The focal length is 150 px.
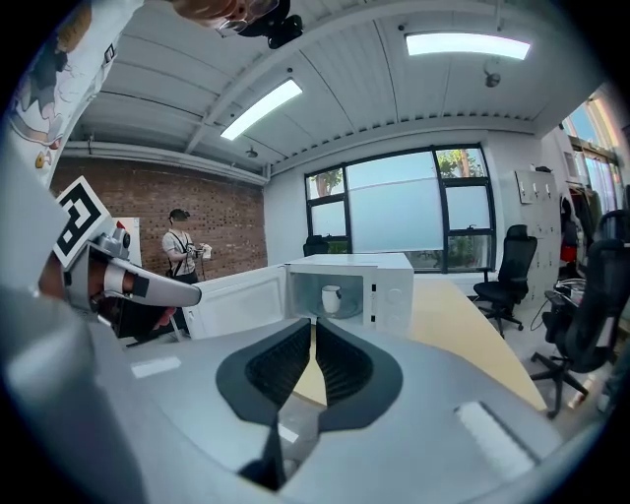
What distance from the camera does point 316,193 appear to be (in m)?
2.729

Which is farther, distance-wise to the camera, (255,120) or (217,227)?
(217,227)

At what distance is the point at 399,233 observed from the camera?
2.078 m

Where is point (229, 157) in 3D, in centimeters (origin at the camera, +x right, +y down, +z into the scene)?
(-158.0, -170.9, 225.2)

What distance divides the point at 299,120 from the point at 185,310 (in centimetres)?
237.0

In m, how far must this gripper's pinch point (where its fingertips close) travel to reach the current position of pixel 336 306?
0.457

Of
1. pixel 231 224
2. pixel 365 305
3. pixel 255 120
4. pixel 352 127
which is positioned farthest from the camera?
pixel 231 224

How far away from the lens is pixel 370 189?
2.227 meters

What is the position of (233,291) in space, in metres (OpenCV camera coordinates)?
(-0.225, 0.116, 0.371)

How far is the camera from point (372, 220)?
2.267m

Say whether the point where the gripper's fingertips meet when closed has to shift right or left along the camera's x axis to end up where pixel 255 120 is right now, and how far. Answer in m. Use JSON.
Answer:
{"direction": "left", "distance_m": 0.652}

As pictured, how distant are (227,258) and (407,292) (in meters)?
2.829

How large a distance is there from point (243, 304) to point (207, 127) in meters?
2.262

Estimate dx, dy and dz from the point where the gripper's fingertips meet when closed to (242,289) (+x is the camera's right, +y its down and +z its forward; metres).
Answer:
(-0.202, 0.062, 0.286)

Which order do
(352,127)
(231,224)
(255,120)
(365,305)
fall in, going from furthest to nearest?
(231,224) > (352,127) > (255,120) > (365,305)

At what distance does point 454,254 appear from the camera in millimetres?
1686

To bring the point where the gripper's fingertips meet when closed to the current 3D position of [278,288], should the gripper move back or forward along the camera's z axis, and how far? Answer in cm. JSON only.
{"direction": "forward", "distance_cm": 39.5}

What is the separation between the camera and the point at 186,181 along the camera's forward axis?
1.830 meters

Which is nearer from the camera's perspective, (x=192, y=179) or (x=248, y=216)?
(x=192, y=179)

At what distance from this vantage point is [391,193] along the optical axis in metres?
2.073

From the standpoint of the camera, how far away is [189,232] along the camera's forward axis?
193.6 centimetres

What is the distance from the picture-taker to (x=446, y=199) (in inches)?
65.72

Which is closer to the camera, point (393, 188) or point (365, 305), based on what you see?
point (365, 305)

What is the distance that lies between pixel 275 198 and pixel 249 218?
0.683 metres

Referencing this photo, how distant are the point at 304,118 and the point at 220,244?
2.397 metres

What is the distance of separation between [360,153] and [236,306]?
2.639 meters

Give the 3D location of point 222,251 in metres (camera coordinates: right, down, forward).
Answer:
(-1.663, 0.031, 2.414)
